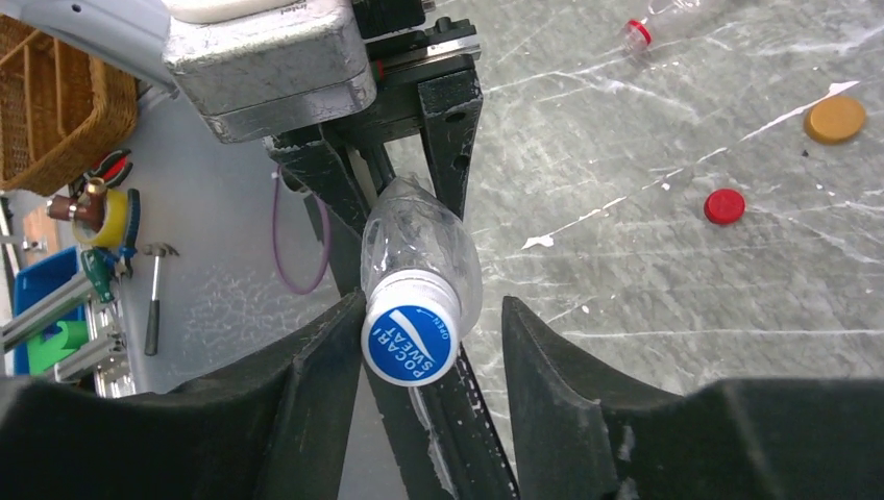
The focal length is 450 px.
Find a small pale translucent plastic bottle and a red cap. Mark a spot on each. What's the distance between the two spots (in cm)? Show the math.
Small pale translucent plastic bottle: pixel (421, 271), depth: about 14.2 cm
Red cap: pixel (726, 203), depth: about 40.6 cm
Offset in the image plane: about 26.3 cm
Depth offset = 40.6 - 14.2 = 26.4 cm
Total distance = sqrt(offset in the image plane^2 + depth offset^2) = sqrt(26.3^2 + 26.4^2) = 37.3 cm
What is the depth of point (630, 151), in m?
0.455
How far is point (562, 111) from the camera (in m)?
0.487
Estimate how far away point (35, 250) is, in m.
2.241
